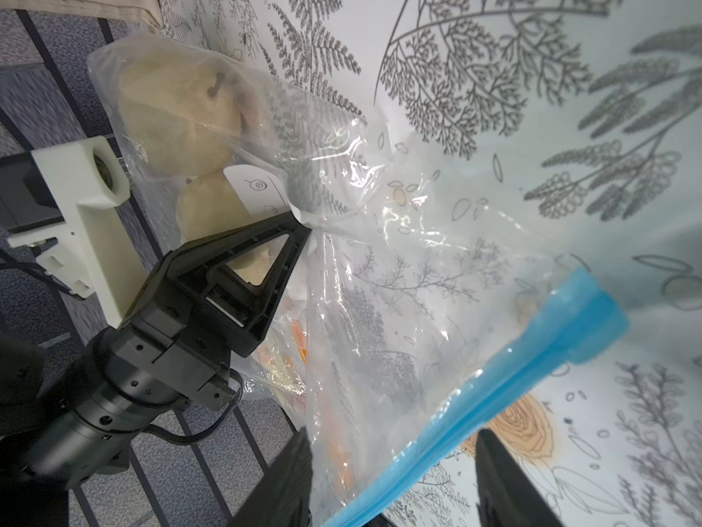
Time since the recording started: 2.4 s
[request] What depth would a depth sensor at the camera report for the spot at (471, 20)? Reply in plain English.
[reply] The camera depth at the spot at (471, 20) is 84 mm.
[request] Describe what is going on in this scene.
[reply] A black robot gripper is holding a clear plastic bag near a surface covered with a white cloth printed with plants. Another clear bag with pale yellowish, rounded items inside is nearby. Grey tiled flooring or carpet shows at the left.
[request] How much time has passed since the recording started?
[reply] 2.4 s
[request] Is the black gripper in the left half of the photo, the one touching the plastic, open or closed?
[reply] Closed, or nearly so
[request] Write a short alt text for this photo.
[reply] A robot gripper pinches a clear plastic bag with a blue top edge over a plant-patterned cloth.
[request] Is the gap between the camera and the zip-top bag located at (397, 292) smaller than 100 mm? Answer yes or no.
[reply] no
[request] which is deeper the spot at (471, 272) or the point located at (171, 102)
Reply in plain English.
[reply] Of the spot at (471, 272) and the point located at (171, 102), the one farther from the camera is the point located at (171, 102).
[request] i need the depth for the table located at (684, 212)
Reply in plain English.
[reply] Relative to the camera, the table located at (684, 212) sits at a depth of 61 mm.
